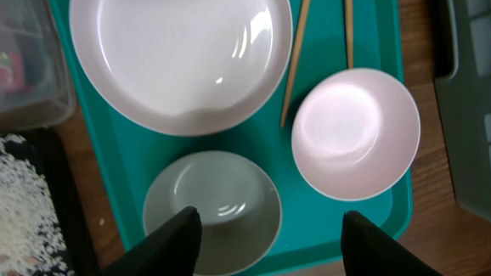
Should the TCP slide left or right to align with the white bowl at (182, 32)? left
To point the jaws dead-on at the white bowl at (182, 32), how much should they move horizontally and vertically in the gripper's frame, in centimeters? left: 8.3 cm; up: 3.6 cm
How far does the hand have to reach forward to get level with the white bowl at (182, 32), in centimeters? approx. 19.4 cm
